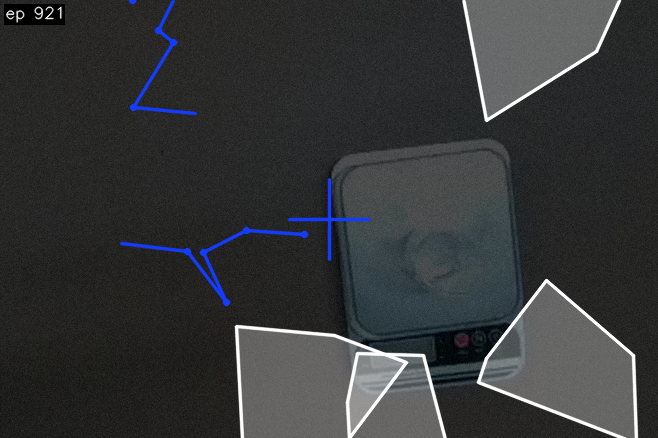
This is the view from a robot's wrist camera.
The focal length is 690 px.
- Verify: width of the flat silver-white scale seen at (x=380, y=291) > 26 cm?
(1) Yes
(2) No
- (2)
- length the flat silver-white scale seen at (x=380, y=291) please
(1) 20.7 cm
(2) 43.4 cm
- (1)
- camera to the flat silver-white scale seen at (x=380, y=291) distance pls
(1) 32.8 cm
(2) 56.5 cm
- (2)
